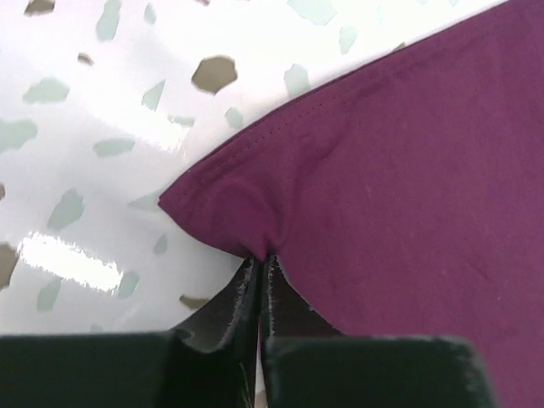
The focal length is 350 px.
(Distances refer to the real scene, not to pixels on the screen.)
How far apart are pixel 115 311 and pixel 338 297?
0.09 m

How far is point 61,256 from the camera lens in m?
0.14

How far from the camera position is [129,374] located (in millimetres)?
31

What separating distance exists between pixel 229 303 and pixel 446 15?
0.16m

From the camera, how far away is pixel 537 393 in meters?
0.17

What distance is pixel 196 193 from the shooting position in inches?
5.55

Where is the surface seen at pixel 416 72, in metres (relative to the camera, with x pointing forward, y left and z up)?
(0.160, -0.067, 0.061)

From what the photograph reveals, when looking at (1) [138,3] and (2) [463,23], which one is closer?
(1) [138,3]

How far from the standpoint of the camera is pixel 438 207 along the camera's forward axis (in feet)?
0.53

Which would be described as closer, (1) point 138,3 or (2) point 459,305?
(1) point 138,3

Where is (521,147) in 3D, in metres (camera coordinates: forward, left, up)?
(0.169, -0.124, 0.028)

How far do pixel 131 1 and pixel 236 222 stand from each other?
0.10 m

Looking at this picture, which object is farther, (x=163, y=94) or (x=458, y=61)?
(x=458, y=61)

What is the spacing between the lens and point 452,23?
0.16 m

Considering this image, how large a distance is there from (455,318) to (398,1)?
0.15 metres

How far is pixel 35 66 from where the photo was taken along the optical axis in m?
0.13

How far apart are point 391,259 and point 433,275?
23 millimetres

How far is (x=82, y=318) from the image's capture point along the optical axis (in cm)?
13.9

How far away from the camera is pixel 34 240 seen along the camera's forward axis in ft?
0.44

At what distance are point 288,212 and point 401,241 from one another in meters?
0.06

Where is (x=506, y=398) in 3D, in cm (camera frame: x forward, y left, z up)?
(17.1, -11.8, -9.8)
